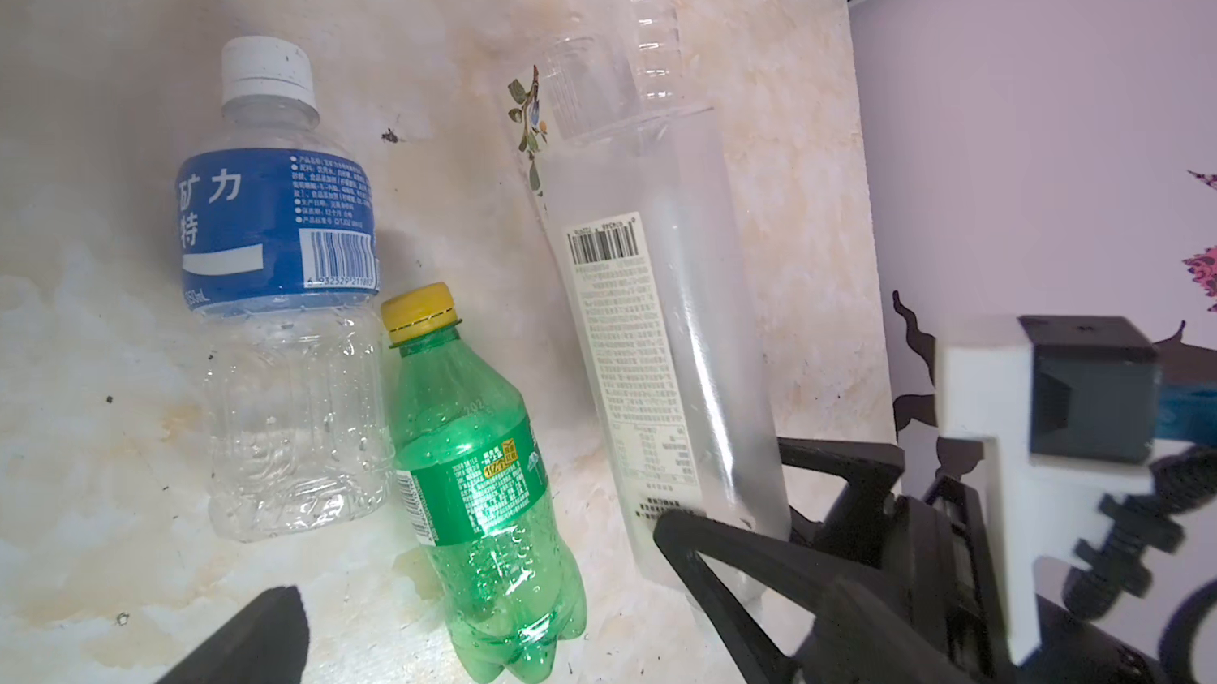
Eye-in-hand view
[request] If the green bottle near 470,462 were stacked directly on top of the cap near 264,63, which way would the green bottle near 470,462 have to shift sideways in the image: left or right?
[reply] left
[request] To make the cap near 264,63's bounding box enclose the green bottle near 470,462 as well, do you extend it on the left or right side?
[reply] right
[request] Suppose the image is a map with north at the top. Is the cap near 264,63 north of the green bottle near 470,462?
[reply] yes
